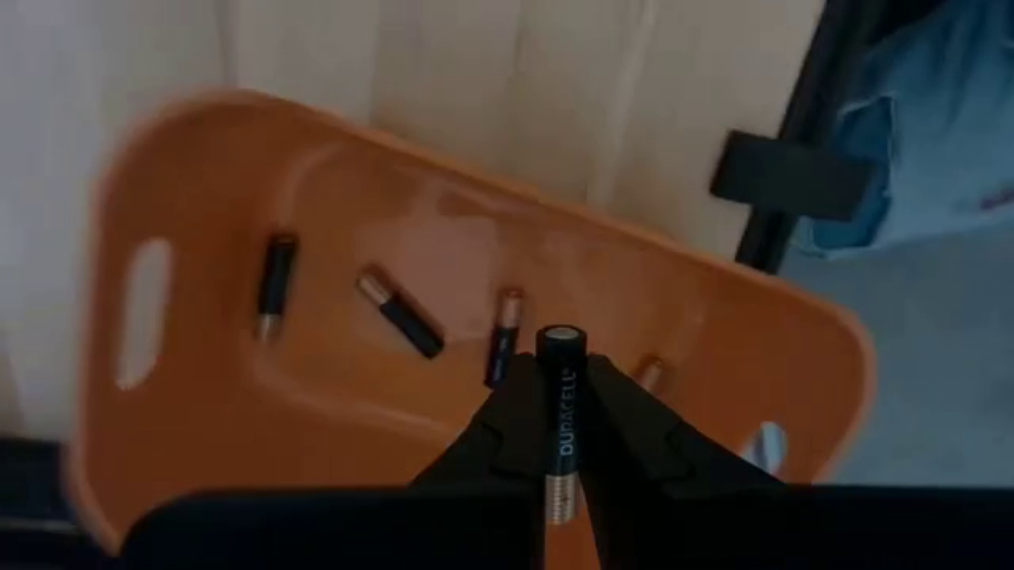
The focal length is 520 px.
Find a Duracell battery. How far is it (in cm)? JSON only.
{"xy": [406, 319], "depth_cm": 20.5}
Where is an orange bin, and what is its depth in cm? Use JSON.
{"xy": [247, 414], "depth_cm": 20.3}
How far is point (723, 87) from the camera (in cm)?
18.6
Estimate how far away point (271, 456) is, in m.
0.196
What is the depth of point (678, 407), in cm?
21.3
